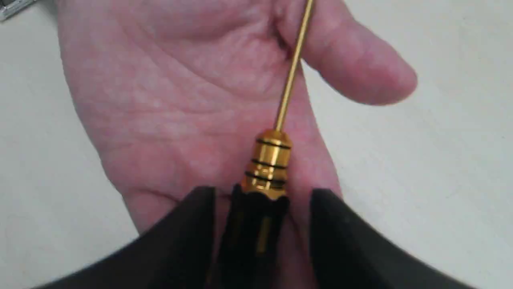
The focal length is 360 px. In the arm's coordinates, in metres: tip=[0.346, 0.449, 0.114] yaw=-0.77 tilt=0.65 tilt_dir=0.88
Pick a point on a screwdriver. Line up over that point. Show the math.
Screwdriver: pixel (267, 164)
Spot straight below the gripper: (263, 214)
Error right in the image ≈ 0.002 m
Error up in the image ≈ 0.015 m
Image right, in the arm's axes = (cos(yaw), sin(yaw)) = (cos(-0.77), sin(-0.77)) = (0.718, -0.696)
Image up, in the arm's axes = (-sin(yaw), cos(yaw)) = (0.696, 0.718)
Move = error right × image right + error up × image up = 0.002 × (0.718, -0.696) + 0.015 × (0.696, 0.718) = (0.012, 0.009) m
Target = tip + move = (0.346, 0.449) + (0.012, 0.009) = (0.358, 0.458) m
Length of the move = √(0.012² + 0.009²) = 0.015 m
Already lined up (within 0.02 m)? 0.015 < 0.02, so yes
